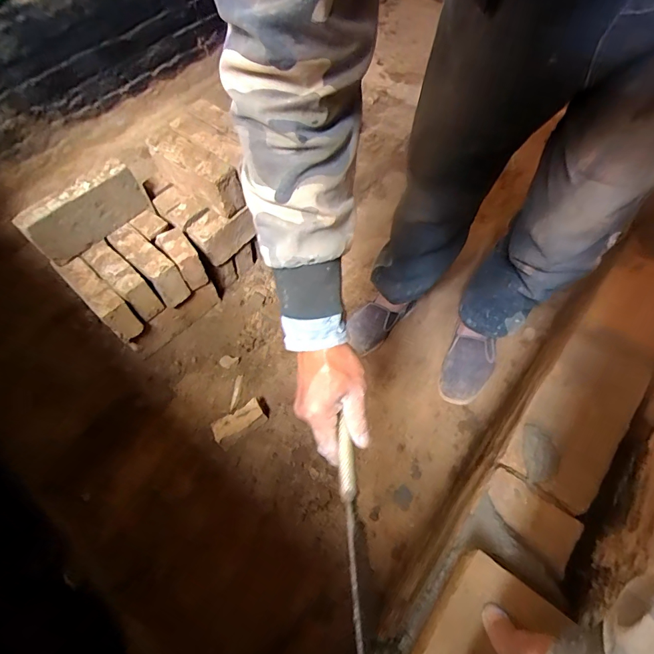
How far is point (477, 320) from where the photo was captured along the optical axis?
843 mm

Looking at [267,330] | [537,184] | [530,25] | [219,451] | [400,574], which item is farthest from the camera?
[267,330]

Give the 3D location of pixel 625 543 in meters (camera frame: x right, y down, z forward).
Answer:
(0.299, 0.217, 0.402)

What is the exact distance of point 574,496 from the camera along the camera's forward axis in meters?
0.471

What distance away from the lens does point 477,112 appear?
55.1 cm

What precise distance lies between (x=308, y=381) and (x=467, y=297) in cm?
53.3

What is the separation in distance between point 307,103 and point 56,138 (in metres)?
1.821

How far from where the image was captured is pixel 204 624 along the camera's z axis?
2.146 feet

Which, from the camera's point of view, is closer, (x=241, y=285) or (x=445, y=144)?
(x=445, y=144)

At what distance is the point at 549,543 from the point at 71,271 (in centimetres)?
100.6

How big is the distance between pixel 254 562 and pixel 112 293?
1.990 feet

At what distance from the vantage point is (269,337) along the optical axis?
3.359 feet

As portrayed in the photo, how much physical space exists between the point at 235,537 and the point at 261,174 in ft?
2.240

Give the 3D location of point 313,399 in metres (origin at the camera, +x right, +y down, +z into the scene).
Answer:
(-0.014, 0.073, 0.403)

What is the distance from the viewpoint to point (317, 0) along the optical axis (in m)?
0.247

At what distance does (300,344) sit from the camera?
1.384 ft

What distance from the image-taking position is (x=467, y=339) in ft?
2.951

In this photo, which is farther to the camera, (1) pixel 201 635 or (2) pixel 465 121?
(1) pixel 201 635

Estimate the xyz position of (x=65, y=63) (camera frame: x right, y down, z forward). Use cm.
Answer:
(-94.4, -95.1, 144.7)

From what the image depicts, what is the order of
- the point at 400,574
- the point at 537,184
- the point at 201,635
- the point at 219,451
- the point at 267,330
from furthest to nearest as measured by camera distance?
the point at 267,330
the point at 219,451
the point at 400,574
the point at 201,635
the point at 537,184

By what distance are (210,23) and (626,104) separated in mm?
1902

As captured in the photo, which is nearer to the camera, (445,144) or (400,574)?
(445,144)

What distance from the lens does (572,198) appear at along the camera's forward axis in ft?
1.600
